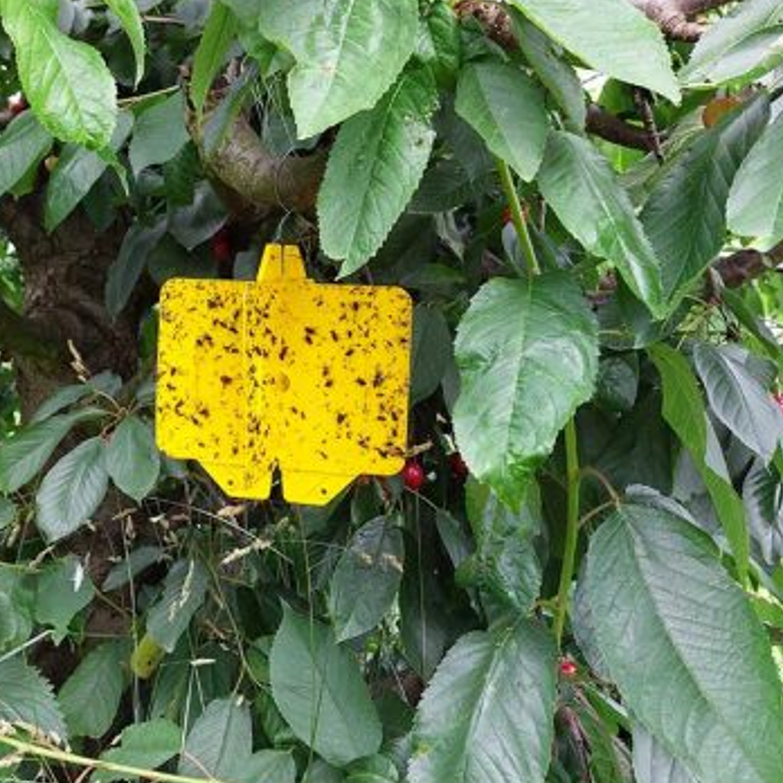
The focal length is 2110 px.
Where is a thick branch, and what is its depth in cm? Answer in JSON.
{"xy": [262, 169], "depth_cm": 148.5}
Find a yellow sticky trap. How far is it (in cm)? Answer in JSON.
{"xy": [284, 379], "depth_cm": 145.4}
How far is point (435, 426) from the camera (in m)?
1.688
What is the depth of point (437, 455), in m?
1.691
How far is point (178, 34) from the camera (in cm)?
175.3
